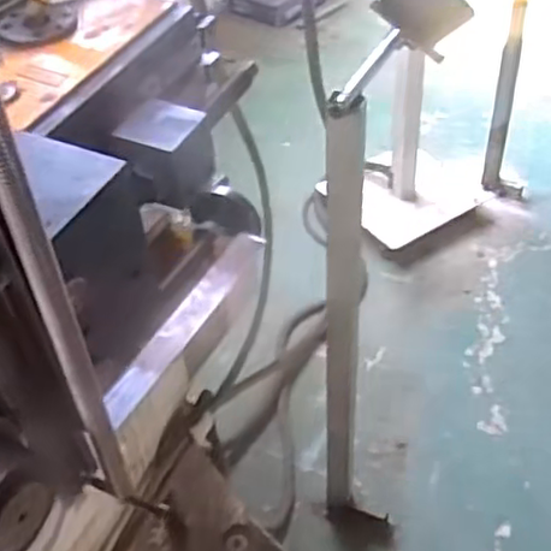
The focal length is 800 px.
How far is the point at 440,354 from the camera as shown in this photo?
6.479 feet

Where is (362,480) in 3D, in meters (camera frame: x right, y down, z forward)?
(0.188, 0.439, 1.741)

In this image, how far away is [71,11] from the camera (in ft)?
2.111

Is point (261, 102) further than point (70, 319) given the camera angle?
Yes

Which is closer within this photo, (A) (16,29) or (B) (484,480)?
(A) (16,29)

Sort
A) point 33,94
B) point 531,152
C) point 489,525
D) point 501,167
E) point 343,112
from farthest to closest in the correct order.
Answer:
point 531,152
point 501,167
point 489,525
point 343,112
point 33,94

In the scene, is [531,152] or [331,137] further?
[531,152]

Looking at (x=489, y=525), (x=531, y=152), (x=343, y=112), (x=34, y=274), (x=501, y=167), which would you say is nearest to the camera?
(x=34, y=274)

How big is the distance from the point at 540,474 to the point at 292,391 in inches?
22.51

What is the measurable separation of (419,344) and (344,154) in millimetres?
1023

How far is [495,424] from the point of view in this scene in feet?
5.935

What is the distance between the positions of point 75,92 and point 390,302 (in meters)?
1.606

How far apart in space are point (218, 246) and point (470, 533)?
775mm

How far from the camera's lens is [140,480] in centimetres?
130.0

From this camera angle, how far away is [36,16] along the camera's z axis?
62.9cm

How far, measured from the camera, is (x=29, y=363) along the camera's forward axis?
1.601 ft

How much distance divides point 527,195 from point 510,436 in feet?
2.946

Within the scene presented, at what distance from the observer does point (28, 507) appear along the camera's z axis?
1.511ft

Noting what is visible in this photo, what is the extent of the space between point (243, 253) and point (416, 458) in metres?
0.673

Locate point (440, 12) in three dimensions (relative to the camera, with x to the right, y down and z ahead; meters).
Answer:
(0.239, -0.380, 1.125)

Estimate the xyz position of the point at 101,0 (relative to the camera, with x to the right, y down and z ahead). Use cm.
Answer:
(-14.5, -23.0, 65.9)

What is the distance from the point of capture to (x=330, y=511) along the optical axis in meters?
1.683

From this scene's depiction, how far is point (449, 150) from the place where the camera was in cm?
270.5
